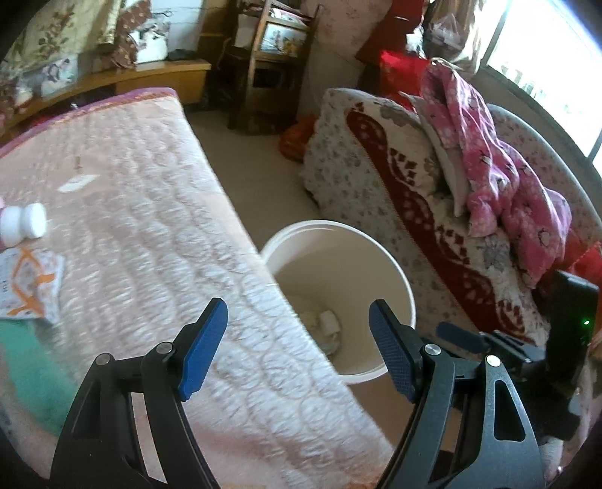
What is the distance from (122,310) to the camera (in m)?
0.144

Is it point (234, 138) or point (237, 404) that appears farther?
point (234, 138)

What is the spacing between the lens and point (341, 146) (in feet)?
2.390

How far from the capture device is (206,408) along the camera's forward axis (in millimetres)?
124

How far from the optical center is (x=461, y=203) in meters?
0.487

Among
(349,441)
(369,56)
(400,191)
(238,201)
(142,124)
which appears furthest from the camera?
(369,56)

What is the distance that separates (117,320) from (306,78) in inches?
59.65

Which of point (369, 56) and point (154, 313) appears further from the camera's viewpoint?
point (369, 56)

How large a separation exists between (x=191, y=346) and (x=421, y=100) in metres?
0.767

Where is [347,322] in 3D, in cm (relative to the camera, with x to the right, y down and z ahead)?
(11.5, 17.8, 51.1)

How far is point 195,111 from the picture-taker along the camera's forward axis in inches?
51.80

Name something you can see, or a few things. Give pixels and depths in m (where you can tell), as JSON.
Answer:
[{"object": "bed", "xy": [151, 211], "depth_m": 0.212}, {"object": "bottle", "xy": [23, 224]}, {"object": "bucket", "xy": [399, 271], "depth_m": 0.382}]

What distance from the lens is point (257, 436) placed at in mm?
120

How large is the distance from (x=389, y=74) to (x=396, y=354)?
0.990m

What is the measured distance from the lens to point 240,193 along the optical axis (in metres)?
0.942

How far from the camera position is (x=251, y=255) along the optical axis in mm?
217

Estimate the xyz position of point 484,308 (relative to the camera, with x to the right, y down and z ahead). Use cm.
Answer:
(46.0, 15.4, 41.9)

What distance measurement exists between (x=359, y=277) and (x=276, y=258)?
18.3 centimetres
